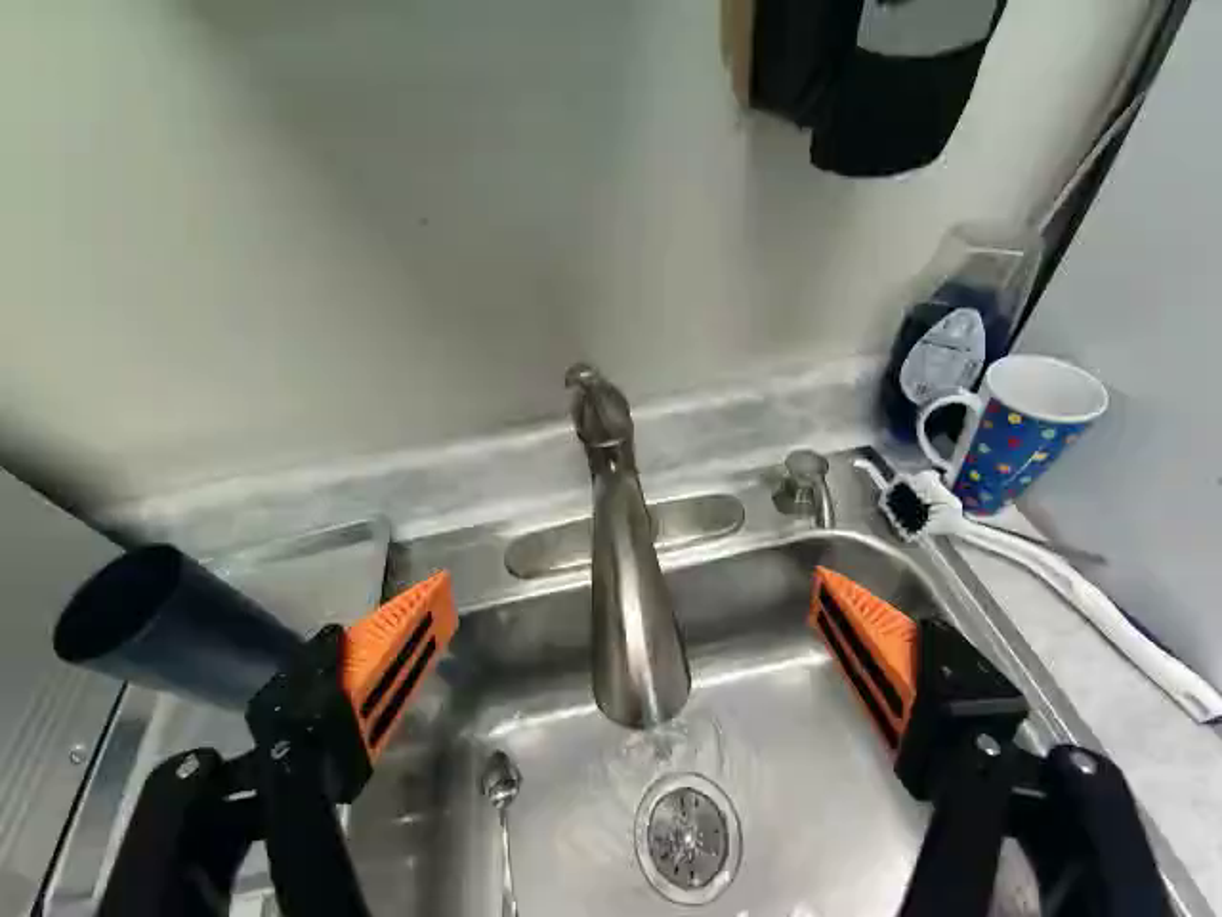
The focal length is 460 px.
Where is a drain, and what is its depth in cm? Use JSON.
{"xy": [688, 837], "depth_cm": 49.3}
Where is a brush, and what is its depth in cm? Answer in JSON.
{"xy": [1070, 583], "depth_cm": 39.7}
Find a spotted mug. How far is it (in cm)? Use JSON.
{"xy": [1026, 436], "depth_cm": 38.6}
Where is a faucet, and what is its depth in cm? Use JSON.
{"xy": [631, 595], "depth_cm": 23.2}
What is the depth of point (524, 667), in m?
0.554
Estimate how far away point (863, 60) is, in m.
0.239
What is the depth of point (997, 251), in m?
0.366
